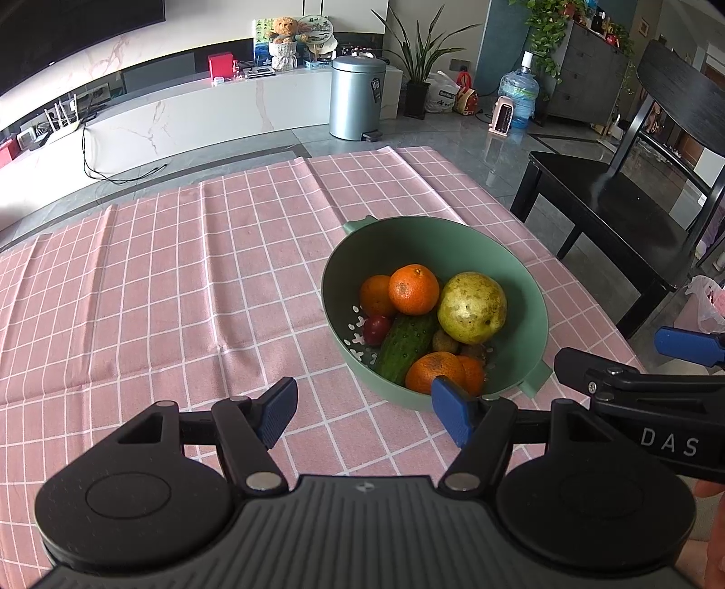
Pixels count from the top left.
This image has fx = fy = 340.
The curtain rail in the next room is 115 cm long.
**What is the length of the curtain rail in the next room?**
The curtain rail in the next room is 115 cm long.

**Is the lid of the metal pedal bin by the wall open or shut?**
The bin's lid is shut.

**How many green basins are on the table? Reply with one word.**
One

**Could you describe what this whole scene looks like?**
A green basin of fruit and vegetables sits on a table covered with a pink checked cloth, with a black gripper in the foreground. Behind the table are a tiled floor, a long white marble-patterned ledge with assorted items on it, a pedal bin and a potted plant. A black chair stands on the right, with a large water bottle on the floor beyond it.

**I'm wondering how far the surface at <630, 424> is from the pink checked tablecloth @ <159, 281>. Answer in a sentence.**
The straight-line distance between the pink checked tablecloth @ <159, 281> and the surface at <630, 424> is 44.1 centimetres.

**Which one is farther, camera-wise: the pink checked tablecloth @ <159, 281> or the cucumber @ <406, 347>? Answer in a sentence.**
Between the pink checked tablecloth @ <159, 281> and the cucumber @ <406, 347>, the more distant from the lens is the pink checked tablecloth.

